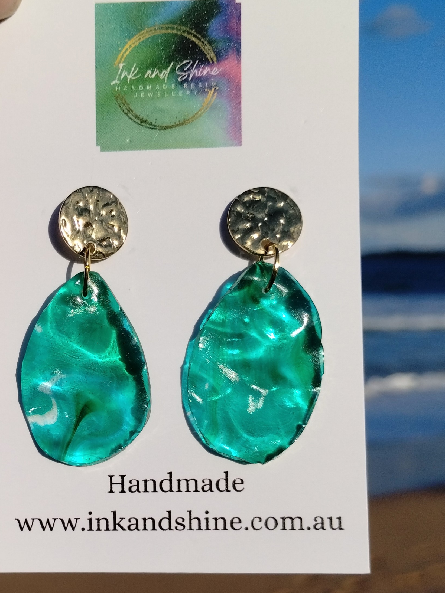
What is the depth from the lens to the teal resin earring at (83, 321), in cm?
8.5
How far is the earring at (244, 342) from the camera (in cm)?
8.4
